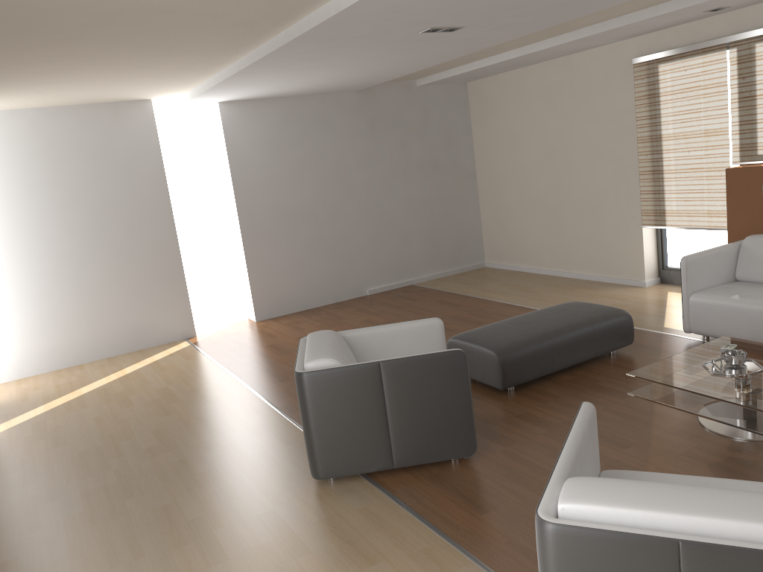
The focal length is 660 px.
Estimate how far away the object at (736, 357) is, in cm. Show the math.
Edge pixels: (723, 354), (746, 354)
Real size ≈ 13.4 cm
Apparent size = 746 - 723 = 23 px
Distance = focal length · real size / apparent size = 660 · 13.4 / 23 = 384.5 cm
